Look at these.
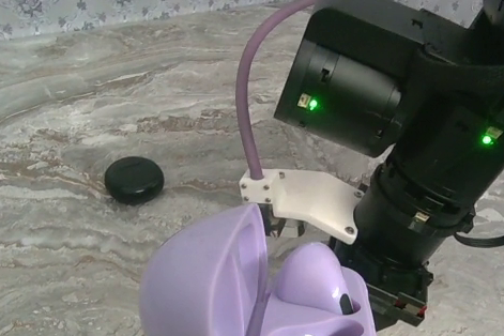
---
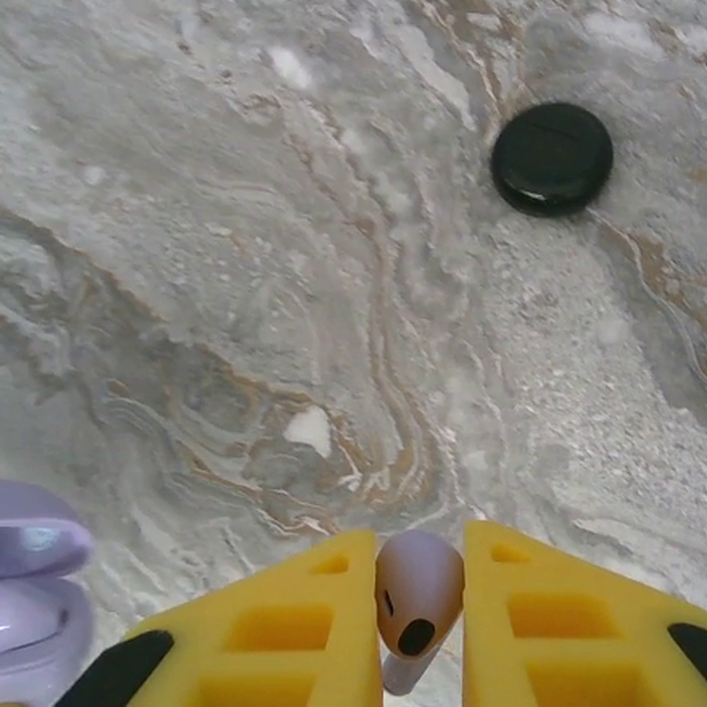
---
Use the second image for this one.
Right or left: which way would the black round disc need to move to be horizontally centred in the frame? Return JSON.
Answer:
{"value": "left"}
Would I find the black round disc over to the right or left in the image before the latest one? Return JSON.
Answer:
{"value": "left"}
